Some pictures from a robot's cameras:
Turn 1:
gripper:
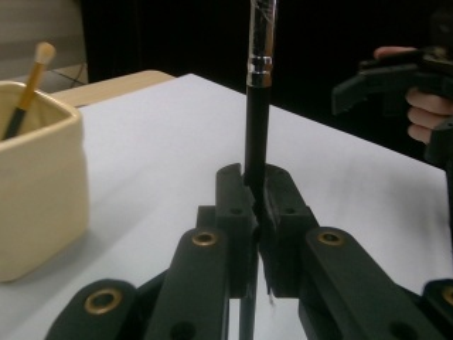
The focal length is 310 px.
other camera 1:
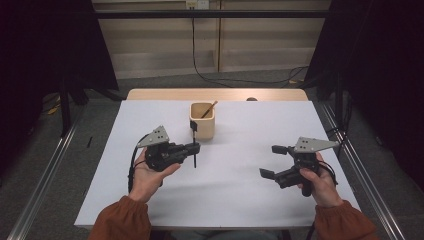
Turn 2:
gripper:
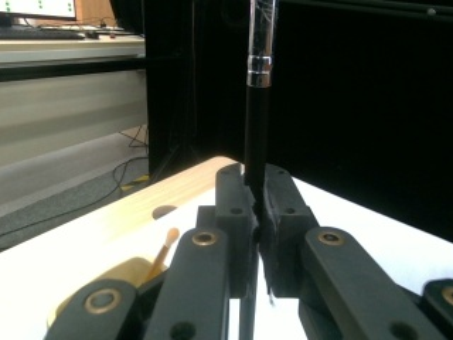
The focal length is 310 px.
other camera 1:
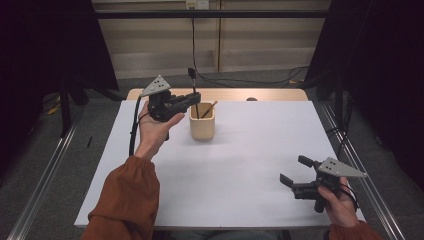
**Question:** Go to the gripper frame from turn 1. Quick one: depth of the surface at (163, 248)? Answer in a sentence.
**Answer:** The surface at (163, 248) sits 0.26 metres from the camera.

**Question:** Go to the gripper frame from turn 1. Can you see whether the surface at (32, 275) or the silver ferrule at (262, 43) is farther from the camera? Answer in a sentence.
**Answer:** Between the surface at (32, 275) and the silver ferrule at (262, 43), the greater distance from the camera belongs to the surface at (32, 275).

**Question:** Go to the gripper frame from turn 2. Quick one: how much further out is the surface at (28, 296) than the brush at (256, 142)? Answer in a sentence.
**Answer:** The surface at (28, 296) is more remote from the camera than the brush at (256, 142) by 0.23 metres.

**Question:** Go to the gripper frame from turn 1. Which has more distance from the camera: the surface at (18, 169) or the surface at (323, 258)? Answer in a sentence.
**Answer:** Comparing how far the surface at (323, 258) and the surface at (18, 169) are from the camera, the farther is the surface at (18, 169).

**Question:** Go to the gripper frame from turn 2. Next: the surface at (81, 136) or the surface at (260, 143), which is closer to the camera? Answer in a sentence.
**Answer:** For the surface at (81, 136) versus the surface at (260, 143), closer to the camera is the surface at (260, 143).

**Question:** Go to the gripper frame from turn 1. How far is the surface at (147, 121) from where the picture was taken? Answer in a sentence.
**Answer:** The distance between the lens and the surface at (147, 121) is 0.44 metres.

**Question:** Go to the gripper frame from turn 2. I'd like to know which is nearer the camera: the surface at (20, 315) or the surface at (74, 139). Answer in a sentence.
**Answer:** The surface at (20, 315) and the surface at (74, 139) differ in depth, and the closer of them is the surface at (20, 315).

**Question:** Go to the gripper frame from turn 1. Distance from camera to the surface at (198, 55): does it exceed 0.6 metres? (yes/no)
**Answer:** yes

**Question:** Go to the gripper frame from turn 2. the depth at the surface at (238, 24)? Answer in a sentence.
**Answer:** The surface at (238, 24) lies at roughly 1.21 metres from the camera.

